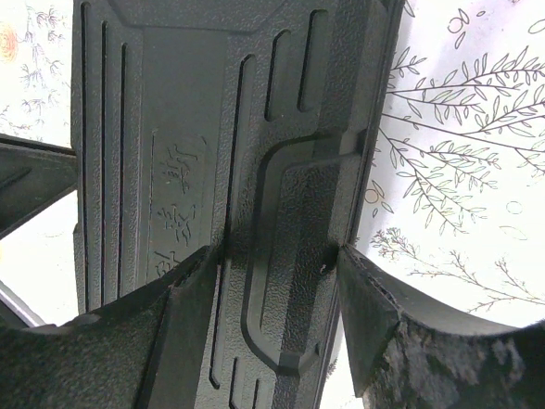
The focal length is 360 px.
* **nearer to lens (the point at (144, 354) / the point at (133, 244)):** point at (144, 354)
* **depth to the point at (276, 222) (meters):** 0.131
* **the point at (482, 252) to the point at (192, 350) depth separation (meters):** 0.058
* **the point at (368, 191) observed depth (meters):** 0.183
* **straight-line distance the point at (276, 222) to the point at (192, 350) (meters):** 0.051
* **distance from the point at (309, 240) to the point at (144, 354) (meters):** 0.072
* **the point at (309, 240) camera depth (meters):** 0.129
